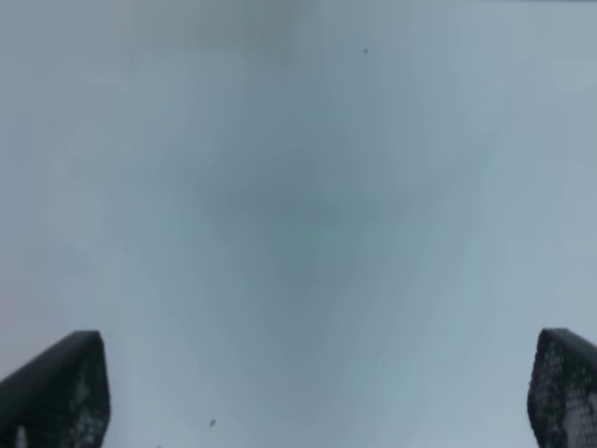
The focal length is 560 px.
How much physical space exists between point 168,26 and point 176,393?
7.85 inches

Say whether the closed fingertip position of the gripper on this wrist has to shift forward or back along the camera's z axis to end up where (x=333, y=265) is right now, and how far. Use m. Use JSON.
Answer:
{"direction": "forward", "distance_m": 0.182}

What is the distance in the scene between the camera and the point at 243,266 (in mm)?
304

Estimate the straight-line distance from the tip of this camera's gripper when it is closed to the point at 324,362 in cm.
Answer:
18.8

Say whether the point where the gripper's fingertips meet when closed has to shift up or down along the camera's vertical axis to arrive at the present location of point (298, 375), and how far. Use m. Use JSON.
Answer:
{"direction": "down", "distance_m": 0.049}

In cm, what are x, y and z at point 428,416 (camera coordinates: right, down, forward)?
(7.0, 9.9, 29.8)

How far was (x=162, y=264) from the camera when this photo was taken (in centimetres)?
30.6

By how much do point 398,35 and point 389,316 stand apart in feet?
0.488

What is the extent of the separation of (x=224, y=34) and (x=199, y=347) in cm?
17.0

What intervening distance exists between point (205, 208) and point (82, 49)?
10.8 cm

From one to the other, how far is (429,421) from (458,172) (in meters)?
0.132

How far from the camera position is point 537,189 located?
295 millimetres

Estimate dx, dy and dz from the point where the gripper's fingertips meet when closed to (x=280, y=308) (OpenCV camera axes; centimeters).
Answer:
(-1.3, 1.3, 18.4)

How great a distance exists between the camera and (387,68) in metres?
0.299

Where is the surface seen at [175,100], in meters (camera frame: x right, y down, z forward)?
(-0.065, -0.069, 0.305)

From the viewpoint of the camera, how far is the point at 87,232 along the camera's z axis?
1.013 feet

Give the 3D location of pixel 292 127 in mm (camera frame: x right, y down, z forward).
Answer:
(-2, -54, 302)

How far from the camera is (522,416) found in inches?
11.65

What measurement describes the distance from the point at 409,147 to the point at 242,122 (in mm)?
90

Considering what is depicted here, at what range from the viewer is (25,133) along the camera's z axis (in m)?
0.308

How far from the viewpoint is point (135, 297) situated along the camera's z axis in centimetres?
30.7

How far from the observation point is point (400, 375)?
0.982ft
